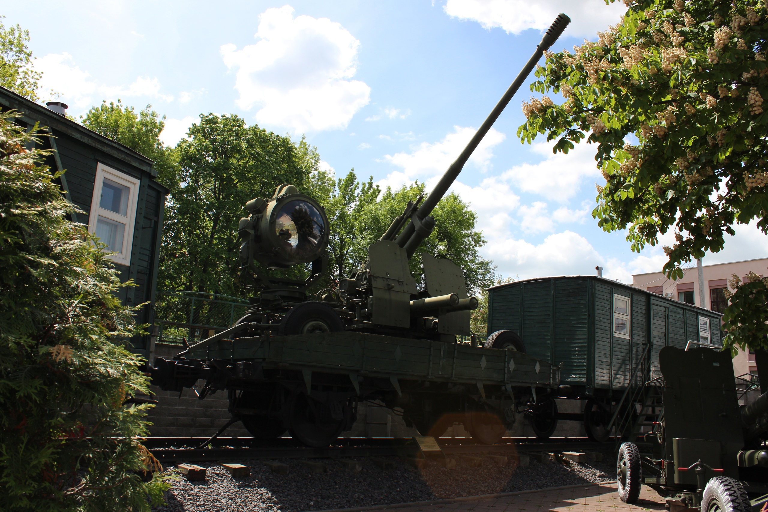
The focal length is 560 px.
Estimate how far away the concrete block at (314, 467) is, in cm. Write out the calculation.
Opposite edges: (305, 465), (326, 467)
True size ≈ 25.5 cm
Apparent size = √((326 - 305)² + (467 - 465)²) = 21 px
Depth = focal length × true size / apparent size = 560 × 25.5 / 21 = 680.0 cm
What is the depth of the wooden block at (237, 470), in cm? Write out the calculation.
Opposite edges: (222, 466), (250, 468)
True size ≈ 28.7 cm
Apparent size = √((250 - 222)² + (468 - 466)²) = 28 px
Depth = focal length × true size / apparent size = 560 × 28.7 / 28 = 574.0 cm
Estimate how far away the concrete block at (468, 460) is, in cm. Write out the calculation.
Opposite edges: (458, 459), (482, 461)
True size ≈ 33.6 cm
Apparent size = √((482 - 458)² + (461 - 459)²) = 24 px
Depth = focal length × true size / apparent size = 560 × 33.6 / 24 = 784.0 cm
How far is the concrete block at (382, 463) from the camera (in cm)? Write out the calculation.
Opposite edges: (372, 461), (395, 465)
True size ≈ 30.4 cm
Apparent size = √((395 - 372)² + (465 - 461)²) = 23 px
Depth = focal length × true size / apparent size = 560 × 30.4 / 23 = 740.2 cm
